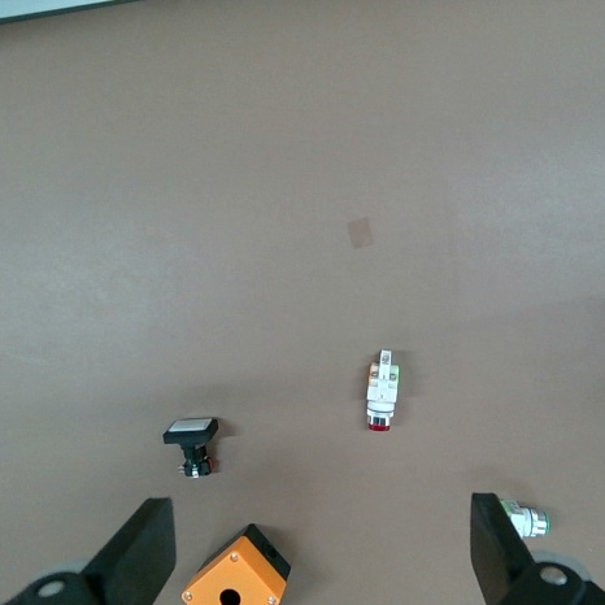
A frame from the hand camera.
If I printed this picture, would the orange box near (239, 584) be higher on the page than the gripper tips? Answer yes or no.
no

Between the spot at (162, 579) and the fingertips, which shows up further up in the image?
the fingertips

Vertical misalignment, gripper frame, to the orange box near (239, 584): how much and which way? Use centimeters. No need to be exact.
down by 23cm

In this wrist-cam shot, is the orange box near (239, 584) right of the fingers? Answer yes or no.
no

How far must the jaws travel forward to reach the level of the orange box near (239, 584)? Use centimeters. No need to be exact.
~31cm

